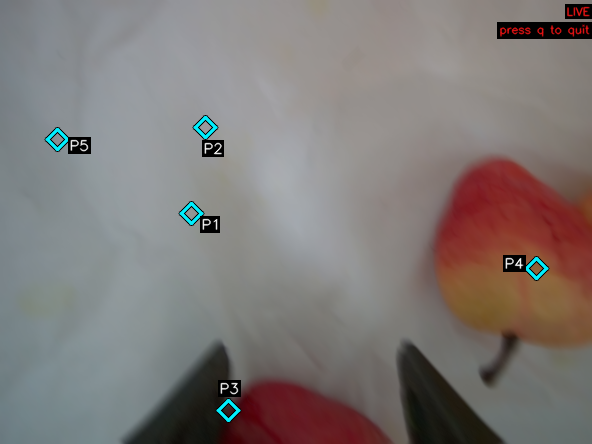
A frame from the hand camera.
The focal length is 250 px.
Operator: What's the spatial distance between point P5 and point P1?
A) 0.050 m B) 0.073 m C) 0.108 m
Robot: B)
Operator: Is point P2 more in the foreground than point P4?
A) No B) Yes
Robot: A)
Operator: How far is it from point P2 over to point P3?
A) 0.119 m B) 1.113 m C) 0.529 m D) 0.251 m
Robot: A)
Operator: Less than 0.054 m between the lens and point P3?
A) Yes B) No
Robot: B)
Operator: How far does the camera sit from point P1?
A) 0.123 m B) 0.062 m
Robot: A)
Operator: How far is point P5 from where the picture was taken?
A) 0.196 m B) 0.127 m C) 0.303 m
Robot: B)
